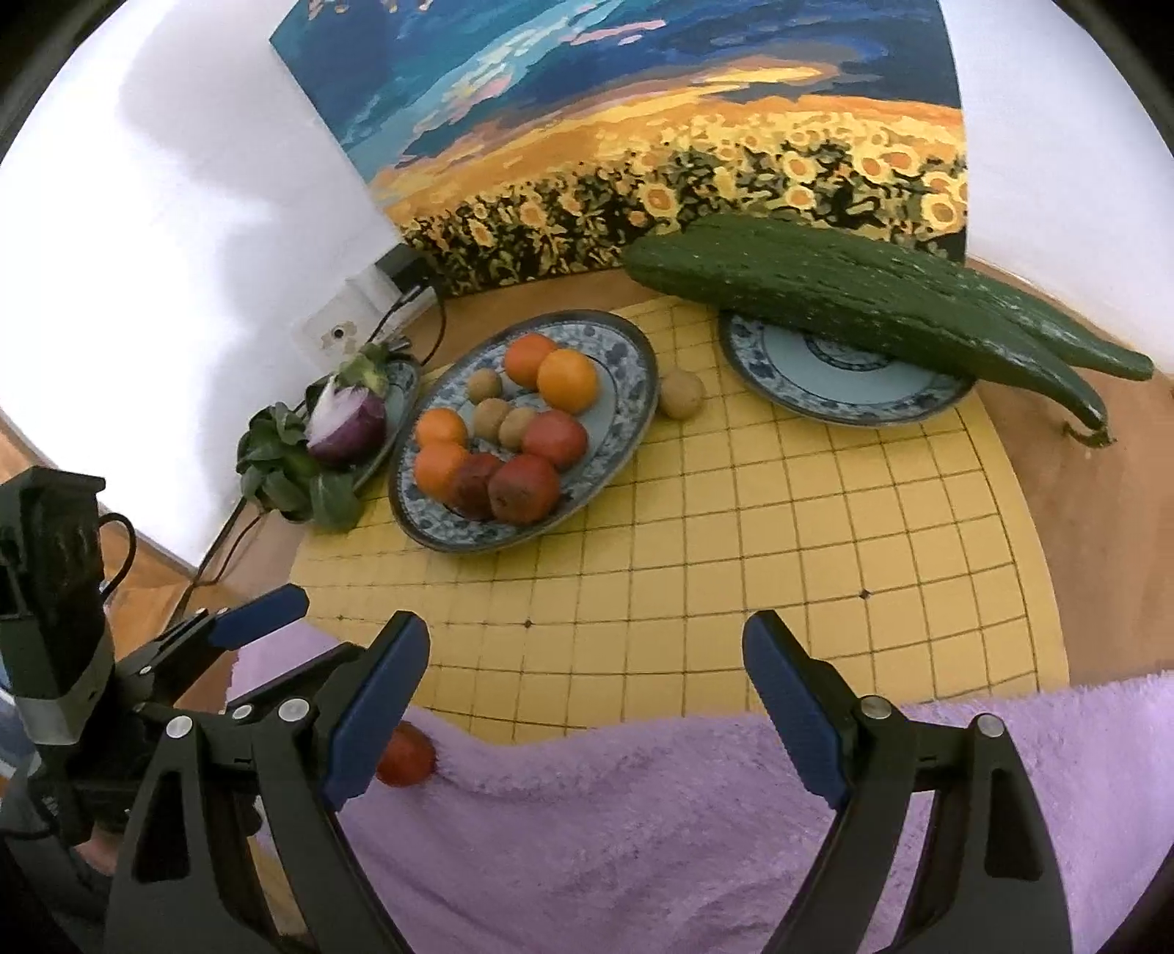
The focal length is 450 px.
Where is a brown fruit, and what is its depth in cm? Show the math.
Pixel: (523, 492)
Opposite edges: (489, 496), (558, 482)
Apparent size = sqrt((558 - 489)**2 + (496 - 482)**2) = 70 px
Actual size ~ 3.1 cm
Distance = focal length * actual size / apparent size = 450 * 3.1 / 70 = 19.9 cm
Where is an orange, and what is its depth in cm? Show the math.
Pixel: (569, 385)
Opposite edges: (539, 371), (597, 391)
Apparent size = sqrt((597 - 539)**2 + (391 - 371)**2) = 61 px
Actual size ~ 3.2 cm
Distance = focal length * actual size / apparent size = 450 * 3.2 / 61 = 23.6 cm
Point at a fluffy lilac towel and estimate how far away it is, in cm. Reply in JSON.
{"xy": [679, 836], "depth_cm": 11.7}
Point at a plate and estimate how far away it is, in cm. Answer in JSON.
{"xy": [613, 343], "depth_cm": 26.2}
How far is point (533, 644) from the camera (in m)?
0.190
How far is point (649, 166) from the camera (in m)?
0.251
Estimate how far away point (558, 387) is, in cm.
23.0
